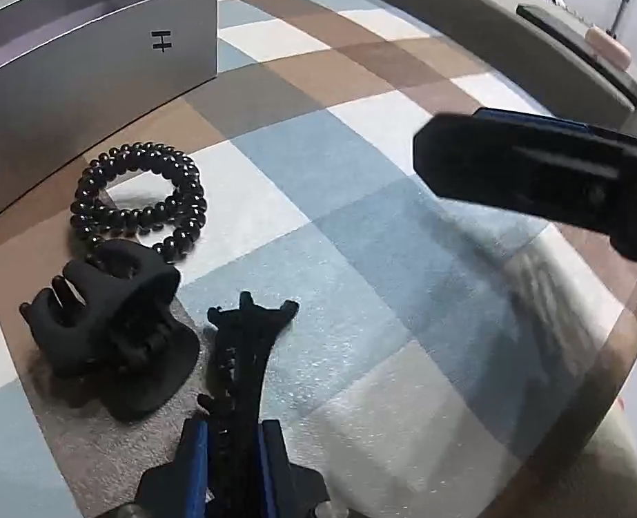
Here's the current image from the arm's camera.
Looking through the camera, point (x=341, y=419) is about 5 inches away.
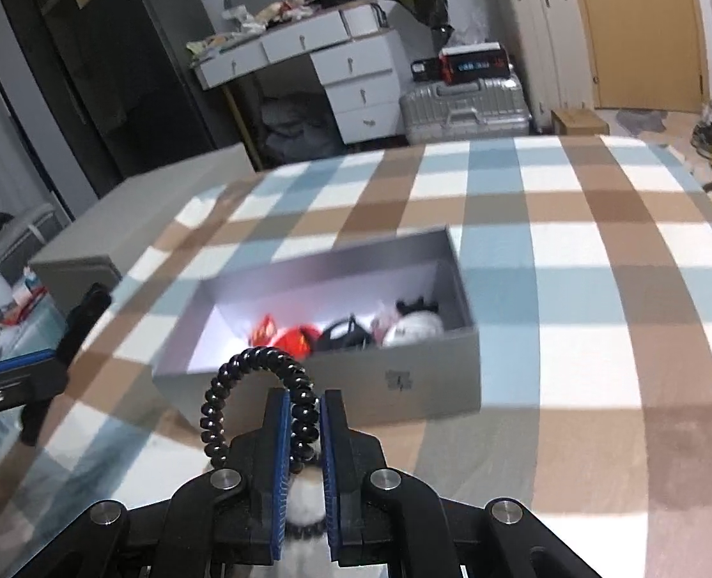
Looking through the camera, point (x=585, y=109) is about 49 inches away.
